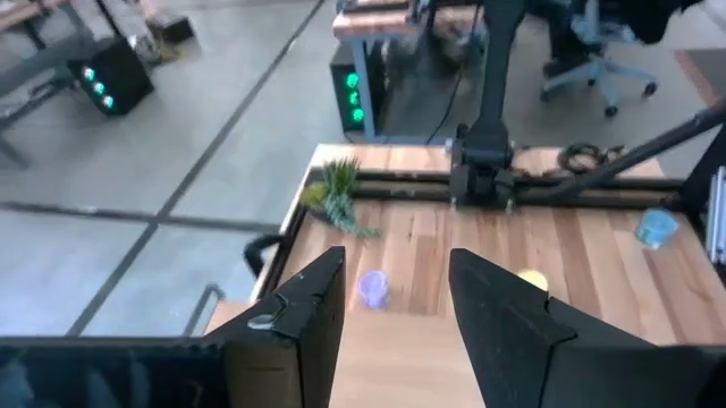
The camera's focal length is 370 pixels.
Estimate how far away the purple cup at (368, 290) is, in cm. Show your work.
Physical span: about 5.1 cm
Edges: (357, 290), (388, 290)
Span in the image = 388 - 357 = 31 px
Distance from the camera = focal length * physical span / span in the image = 370 * 5.1 / 31 = 60.9 cm
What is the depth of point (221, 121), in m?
2.905
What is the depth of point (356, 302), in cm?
62.9
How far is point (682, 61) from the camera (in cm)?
251.8
